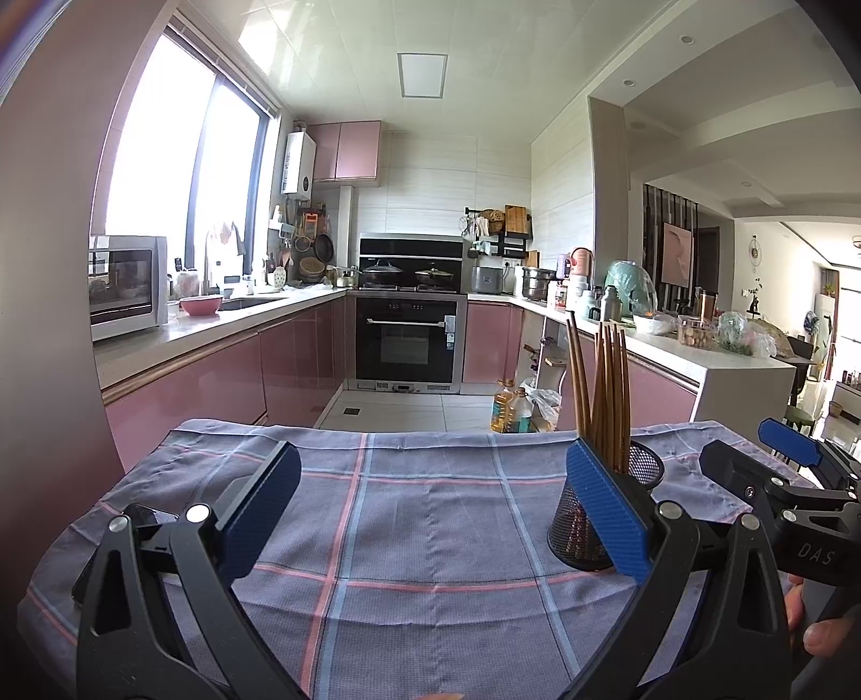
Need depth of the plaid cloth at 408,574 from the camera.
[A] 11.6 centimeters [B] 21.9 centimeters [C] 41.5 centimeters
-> B
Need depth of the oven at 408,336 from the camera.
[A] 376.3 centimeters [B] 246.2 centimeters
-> B
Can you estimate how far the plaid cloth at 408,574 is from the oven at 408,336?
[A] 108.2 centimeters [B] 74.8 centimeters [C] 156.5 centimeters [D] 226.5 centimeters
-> D
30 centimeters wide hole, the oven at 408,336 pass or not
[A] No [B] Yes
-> A
